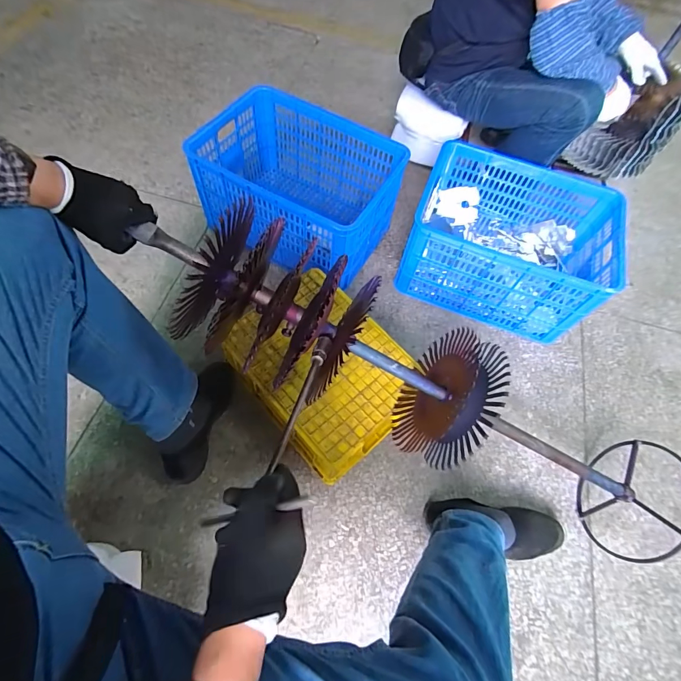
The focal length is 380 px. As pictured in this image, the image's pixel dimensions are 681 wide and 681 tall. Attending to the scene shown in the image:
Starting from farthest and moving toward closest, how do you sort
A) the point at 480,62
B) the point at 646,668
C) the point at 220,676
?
the point at 480,62 → the point at 646,668 → the point at 220,676

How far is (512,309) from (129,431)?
2.971ft

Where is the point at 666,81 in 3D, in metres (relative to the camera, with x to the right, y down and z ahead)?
(0.763, -0.607, 0.898)

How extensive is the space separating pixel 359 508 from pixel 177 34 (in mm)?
1649

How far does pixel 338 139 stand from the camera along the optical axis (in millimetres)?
998

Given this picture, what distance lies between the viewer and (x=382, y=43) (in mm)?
1331

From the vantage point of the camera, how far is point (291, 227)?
0.881m

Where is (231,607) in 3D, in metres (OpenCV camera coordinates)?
(-0.086, 0.211, 0.303)

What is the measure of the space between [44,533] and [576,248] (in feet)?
3.833

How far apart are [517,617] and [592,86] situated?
3.436 ft

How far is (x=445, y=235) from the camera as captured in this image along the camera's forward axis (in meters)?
0.816

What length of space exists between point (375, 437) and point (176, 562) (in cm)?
44.8

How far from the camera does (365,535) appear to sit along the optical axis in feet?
2.511

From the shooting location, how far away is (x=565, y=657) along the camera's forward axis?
2.208 feet

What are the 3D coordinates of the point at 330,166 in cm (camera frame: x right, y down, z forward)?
(-2.8, -48.9, 107.5)

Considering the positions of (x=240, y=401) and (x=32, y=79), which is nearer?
(x=240, y=401)

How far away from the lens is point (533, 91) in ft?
2.660

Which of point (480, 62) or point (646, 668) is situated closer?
point (646, 668)

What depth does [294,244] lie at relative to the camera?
3.018ft

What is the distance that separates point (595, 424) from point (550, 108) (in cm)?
69.7

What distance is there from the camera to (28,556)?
334 millimetres

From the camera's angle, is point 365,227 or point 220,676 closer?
point 220,676

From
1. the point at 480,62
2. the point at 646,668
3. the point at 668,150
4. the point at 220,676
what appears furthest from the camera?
the point at 668,150
